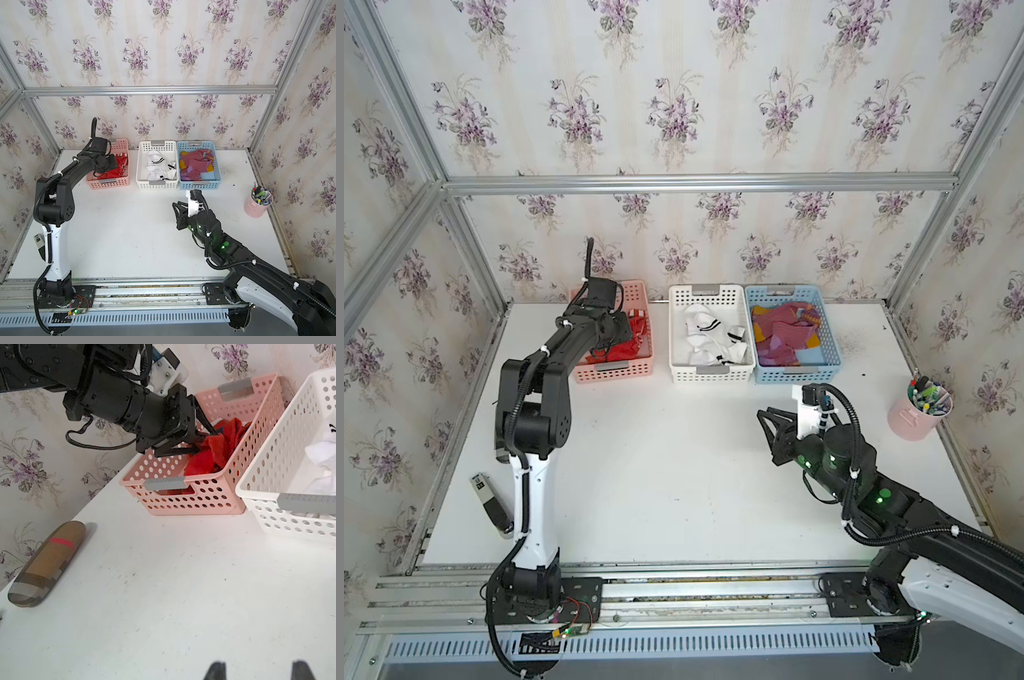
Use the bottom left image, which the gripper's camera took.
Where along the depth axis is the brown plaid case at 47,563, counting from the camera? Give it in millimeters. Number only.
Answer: 595
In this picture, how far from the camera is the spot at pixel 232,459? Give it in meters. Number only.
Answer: 0.42
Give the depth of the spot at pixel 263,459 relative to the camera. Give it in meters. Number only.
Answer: 0.40
